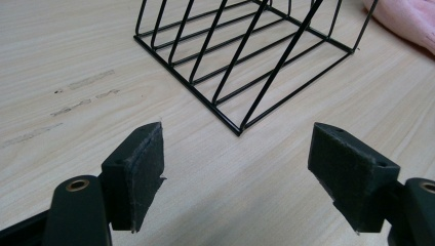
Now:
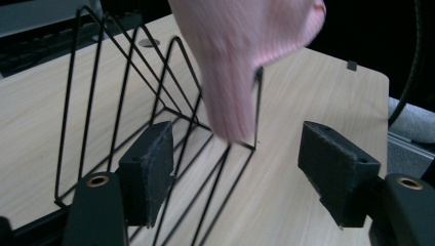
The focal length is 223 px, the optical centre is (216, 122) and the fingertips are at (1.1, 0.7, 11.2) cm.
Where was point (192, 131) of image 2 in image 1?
[279, 22]
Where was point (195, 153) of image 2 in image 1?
[276, 39]
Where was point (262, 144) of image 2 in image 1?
[361, 52]
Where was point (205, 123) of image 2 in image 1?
[299, 20]
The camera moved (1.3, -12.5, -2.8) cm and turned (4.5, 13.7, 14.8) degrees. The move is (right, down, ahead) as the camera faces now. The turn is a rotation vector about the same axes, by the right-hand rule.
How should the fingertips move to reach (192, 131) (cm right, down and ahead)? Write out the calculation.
In image 1: (279, 22)
Lens distortion: small
With the camera's turn undone = (279, 22) rotated by (-4.5, -13.7, -14.8) degrees = (200, 39)
Parallax in y = 39 − 131 = -92 px
Pixels from centre = 39 − 122 = -83 px
Depth = (focal length × move down − pixels from centre × move ahead) / parallax = (223 × (-12.5) − (-83) × (-2.8)) / (-92) = (-2787.5 − 232.4) / (-92) = -3019.9 / (-92) = 32.8 cm
Right of the camera = (x − centre x) × depth / focal length = (192 − 216) × 32.8 / 223 = -3.5 cm
Down from the camera = (y − centre y) × depth / focal length = (131 − 122) × 32.8 / 223 = 1.3 cm
From the fingertips = (right, down, depth) − fingertips = (-3.5, 1.3, 32.8) − (1.1, 0.7, 11.2) = (-4.6, 0.6, 21.6) cm
Would closing now pinch that exact spot? no
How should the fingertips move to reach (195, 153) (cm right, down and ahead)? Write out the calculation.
In image 1: (276, 39)
Lens distortion: small
With the camera's turn undone = (276, 39) rotated by (-4.5, -13.7, -14.8) degrees = (201, 55)
Parallax in y = 55 − 153 = -98 px
Pixels from centre = 55 − 122 = -67 px
Depth = (focal length × move down − pixels from centre × move ahead) / parallax = (223 × (-12.5) − (-67) × (-2.8)) / (-98) = (-2787.5 − 187.6) / (-98) = -2975.1 / (-98) = 30.4 cm
Right of the camera = (x − centre x) × depth / focal length = (195 − 216) × 30.4 / 223 = -2.9 cm
Down from the camera = (y − centre y) × depth / focal length = (153 − 122) × 30.4 / 223 = 4.2 cm
From the fingertips = (right, down, depth) − fingertips = (-2.9, 4.2, 30.4) − (1.1, 0.7, 11.2) = (-4.0, 3.5, 19.2) cm
Would closing now pinch that exact spot? no
